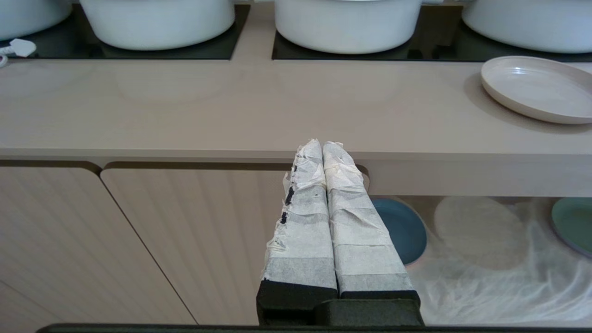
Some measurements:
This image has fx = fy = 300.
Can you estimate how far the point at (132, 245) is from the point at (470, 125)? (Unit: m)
0.625
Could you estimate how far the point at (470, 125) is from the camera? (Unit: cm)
44.6
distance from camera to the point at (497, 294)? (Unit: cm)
74.9
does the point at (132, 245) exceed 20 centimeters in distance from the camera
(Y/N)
Y
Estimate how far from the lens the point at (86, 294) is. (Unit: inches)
29.8
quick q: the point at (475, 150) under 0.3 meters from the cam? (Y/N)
N
